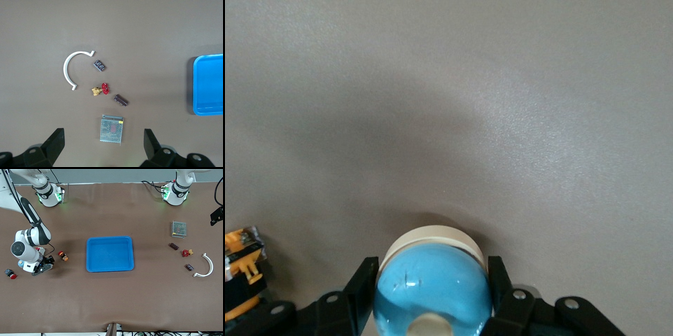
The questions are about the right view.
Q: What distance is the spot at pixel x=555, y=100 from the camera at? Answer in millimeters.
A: 155 millimeters
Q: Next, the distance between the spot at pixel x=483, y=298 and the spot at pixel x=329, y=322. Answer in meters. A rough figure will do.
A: 0.07 meters
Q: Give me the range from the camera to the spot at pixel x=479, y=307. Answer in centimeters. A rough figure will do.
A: 12 centimeters
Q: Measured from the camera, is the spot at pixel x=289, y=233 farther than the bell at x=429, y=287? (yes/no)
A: yes
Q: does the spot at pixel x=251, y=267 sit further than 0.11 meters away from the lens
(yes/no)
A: yes
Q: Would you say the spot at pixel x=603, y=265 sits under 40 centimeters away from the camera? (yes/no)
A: yes
